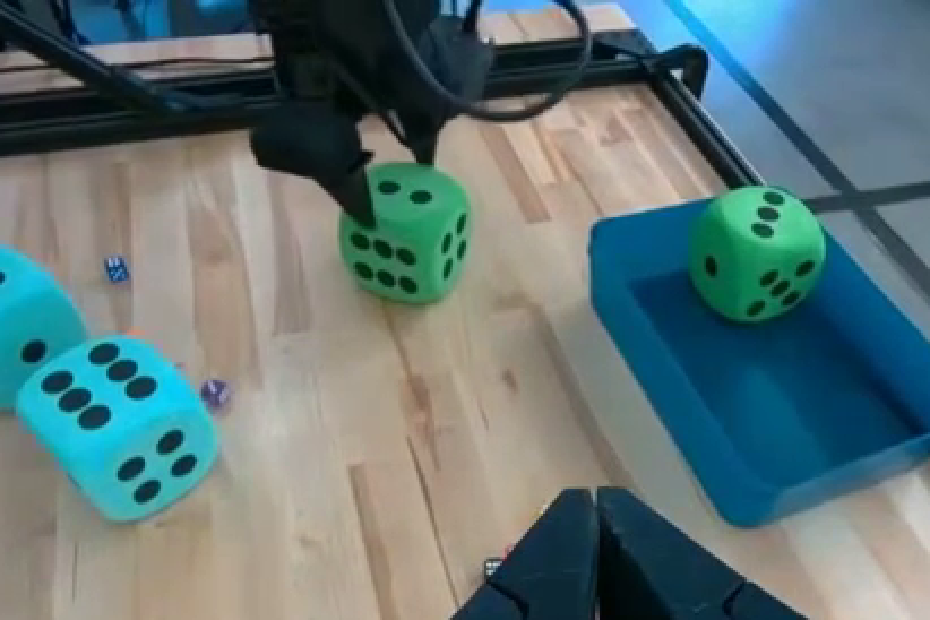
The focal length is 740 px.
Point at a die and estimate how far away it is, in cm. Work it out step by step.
Position in the image: (403, 256)
Edges: (405, 164), (405, 302)
Size in the image = 302 - 164 = 138 px
Actual size ≈ 10.5 cm
Depth = focal length · actual size / size in the image = 740 · 10.5 / 138 = 56.3 cm
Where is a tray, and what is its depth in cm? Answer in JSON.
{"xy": [811, 399], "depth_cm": 55.4}
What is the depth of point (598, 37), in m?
0.85
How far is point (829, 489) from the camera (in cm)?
47.8
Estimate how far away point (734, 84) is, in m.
2.52
